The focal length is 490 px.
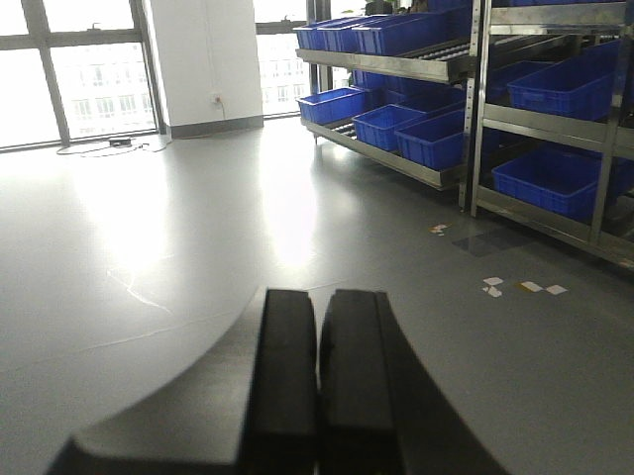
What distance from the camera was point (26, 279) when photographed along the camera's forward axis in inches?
85.83

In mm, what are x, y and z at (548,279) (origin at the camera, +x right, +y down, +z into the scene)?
(916, 240, 1877)

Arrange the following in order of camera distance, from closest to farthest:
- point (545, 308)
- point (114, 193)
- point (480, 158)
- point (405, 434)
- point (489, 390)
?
point (405, 434)
point (489, 390)
point (545, 308)
point (480, 158)
point (114, 193)

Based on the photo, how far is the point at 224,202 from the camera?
2956 millimetres

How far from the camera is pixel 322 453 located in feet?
0.248

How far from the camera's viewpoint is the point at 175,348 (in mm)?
1645

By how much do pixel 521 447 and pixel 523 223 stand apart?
1.140m

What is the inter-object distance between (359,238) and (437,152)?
0.567m

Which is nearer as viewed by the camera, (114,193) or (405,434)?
(405,434)

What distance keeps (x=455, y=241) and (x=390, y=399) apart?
7.352 ft

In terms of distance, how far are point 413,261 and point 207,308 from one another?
870 mm

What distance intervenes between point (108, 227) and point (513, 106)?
2.099 metres

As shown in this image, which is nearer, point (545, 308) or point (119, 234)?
point (545, 308)

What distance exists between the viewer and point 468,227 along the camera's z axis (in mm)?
2349

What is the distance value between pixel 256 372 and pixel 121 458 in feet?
0.099

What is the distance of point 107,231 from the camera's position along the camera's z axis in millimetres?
2662

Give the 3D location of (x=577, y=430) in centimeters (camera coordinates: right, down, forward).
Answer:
(67.8, 53.8, 124.2)

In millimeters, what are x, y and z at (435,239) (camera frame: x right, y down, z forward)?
(593, 110, 2257)

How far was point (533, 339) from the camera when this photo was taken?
157.0cm

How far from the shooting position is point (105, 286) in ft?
6.903

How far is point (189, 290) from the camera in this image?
2022 millimetres

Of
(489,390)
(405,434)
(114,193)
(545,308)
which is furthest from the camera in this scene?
(114,193)

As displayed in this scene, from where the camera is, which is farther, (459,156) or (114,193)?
(114,193)
